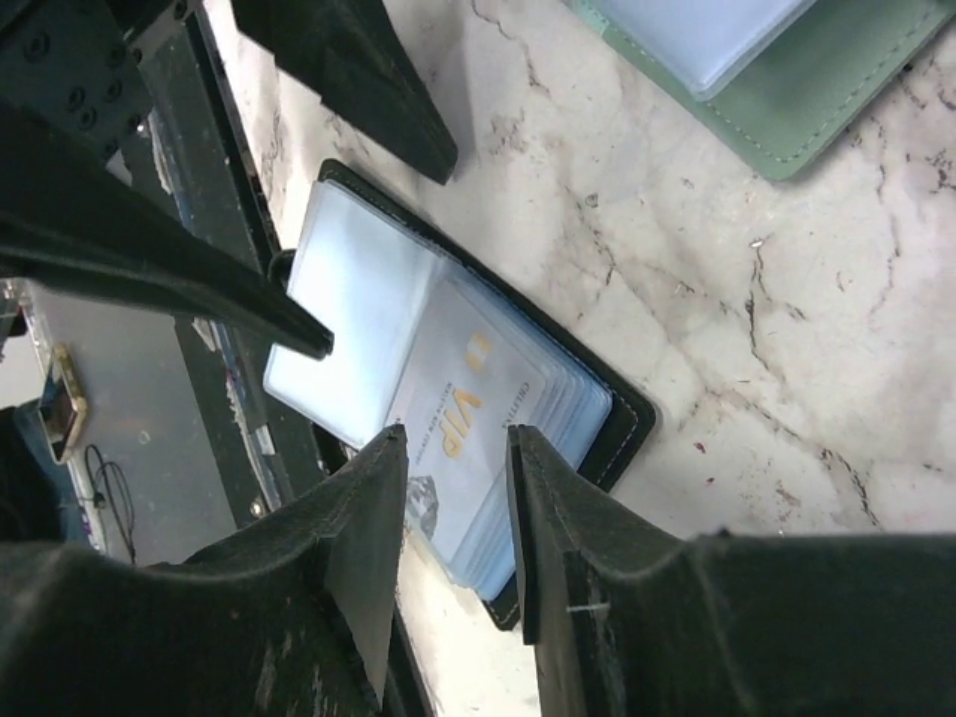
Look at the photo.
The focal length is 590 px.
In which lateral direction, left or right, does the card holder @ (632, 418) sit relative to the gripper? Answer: Right
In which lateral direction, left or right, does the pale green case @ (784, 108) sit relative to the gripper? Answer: Right
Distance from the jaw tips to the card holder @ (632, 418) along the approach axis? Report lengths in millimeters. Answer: Roughly 8 millimeters
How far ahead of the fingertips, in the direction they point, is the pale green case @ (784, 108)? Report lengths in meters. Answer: Roughly 0.035 meters
